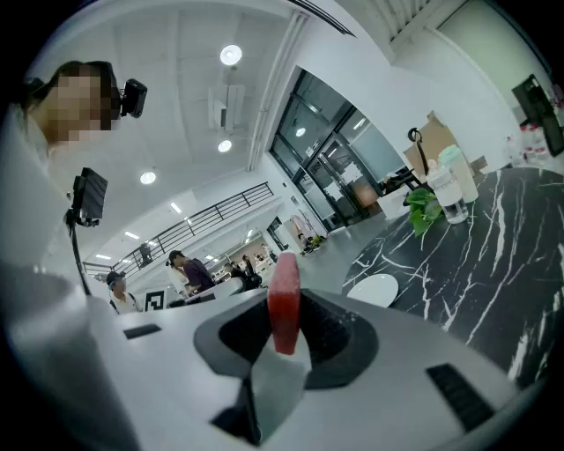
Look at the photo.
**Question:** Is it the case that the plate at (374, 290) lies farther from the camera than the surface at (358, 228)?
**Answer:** No

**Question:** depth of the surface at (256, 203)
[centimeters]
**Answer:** About 510.0 centimeters.

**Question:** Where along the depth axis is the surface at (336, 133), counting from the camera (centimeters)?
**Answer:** Estimated at 300.6 centimeters.

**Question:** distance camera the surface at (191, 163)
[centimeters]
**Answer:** I'd estimate 412.2 centimeters.

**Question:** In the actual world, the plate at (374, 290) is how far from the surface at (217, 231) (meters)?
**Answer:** Roughly 4.846 meters.

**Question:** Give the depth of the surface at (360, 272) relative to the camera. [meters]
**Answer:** Somewhere near 0.451 meters.

